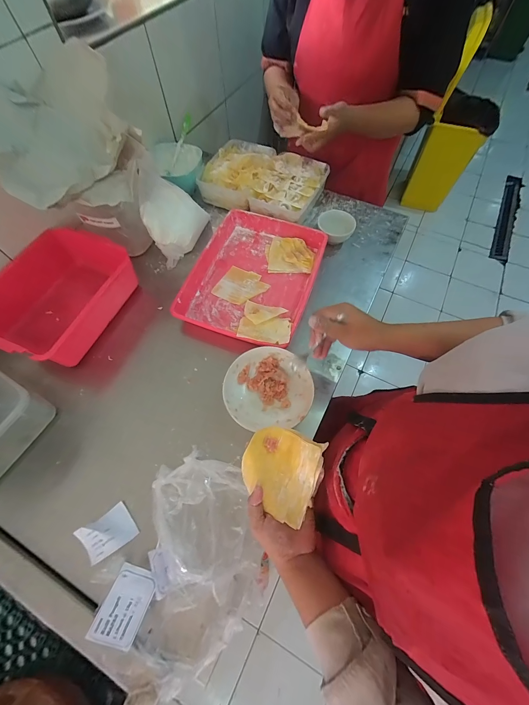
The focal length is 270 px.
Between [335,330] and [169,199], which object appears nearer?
[335,330]

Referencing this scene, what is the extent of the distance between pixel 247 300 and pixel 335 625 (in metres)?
0.57

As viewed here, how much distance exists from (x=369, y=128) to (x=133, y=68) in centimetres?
63.6

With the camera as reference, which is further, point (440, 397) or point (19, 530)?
point (19, 530)

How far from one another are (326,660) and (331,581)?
7.4 cm

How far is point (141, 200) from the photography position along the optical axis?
0.64 m

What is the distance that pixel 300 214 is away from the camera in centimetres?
72.7

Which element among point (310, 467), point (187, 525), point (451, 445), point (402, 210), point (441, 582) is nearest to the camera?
point (441, 582)

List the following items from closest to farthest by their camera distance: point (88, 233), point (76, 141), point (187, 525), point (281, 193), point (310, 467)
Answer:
point (310, 467) → point (187, 525) → point (76, 141) → point (88, 233) → point (281, 193)

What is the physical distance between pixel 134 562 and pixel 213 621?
0.15m

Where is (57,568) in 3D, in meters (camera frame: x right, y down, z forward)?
(-0.331, 0.346, 0.432)

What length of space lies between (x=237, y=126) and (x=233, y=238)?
64.1cm

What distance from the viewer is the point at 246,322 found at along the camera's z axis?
0.61 m

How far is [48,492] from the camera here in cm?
48.7

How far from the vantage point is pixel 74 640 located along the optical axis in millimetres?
384

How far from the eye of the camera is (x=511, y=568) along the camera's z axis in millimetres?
145

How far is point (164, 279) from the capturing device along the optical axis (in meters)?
0.71

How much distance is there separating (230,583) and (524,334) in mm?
502

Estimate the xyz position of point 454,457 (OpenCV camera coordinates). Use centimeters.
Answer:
(14.0, 7.7, 19.9)

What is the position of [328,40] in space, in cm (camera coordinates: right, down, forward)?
(15.8, -76.7, 66.4)

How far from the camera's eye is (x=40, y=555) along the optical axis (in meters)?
0.44

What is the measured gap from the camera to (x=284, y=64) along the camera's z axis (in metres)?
0.76

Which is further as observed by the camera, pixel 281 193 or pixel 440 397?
pixel 281 193
